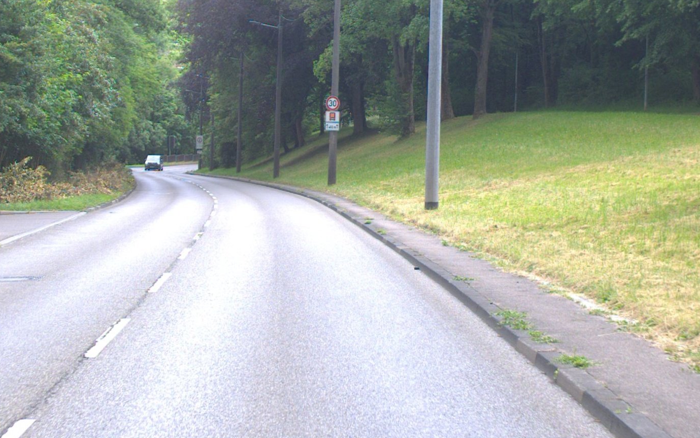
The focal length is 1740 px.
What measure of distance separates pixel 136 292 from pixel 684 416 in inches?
397

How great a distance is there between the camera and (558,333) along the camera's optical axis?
46.4 feet

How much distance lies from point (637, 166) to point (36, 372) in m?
30.6

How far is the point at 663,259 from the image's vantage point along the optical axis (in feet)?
65.4

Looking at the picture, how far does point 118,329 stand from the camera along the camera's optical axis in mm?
15199

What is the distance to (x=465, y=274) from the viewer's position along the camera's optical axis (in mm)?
20819

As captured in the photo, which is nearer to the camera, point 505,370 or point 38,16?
point 505,370

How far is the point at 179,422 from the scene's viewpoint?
32.9 ft

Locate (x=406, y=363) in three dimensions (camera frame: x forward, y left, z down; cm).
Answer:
(1297, -42, 106)

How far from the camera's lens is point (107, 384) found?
1168 centimetres

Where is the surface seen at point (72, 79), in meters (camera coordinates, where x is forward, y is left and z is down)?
(50.29, 8.04, -4.02)

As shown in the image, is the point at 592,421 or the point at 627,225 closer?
the point at 592,421

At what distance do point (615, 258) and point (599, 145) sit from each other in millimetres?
33325

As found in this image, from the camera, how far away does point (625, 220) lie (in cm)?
2809

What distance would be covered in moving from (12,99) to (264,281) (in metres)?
25.4

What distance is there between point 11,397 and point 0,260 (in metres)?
15.0

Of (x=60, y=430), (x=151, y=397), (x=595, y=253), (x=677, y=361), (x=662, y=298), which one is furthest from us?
(x=595, y=253)

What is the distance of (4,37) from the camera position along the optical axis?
4701cm

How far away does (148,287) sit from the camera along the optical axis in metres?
19.7

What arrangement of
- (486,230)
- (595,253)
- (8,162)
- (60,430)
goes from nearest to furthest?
(60,430) → (595,253) → (486,230) → (8,162)

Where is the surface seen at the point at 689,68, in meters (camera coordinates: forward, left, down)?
(71.15, -13.86, -6.10)

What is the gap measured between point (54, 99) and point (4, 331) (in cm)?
3407

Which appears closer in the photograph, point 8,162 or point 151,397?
point 151,397
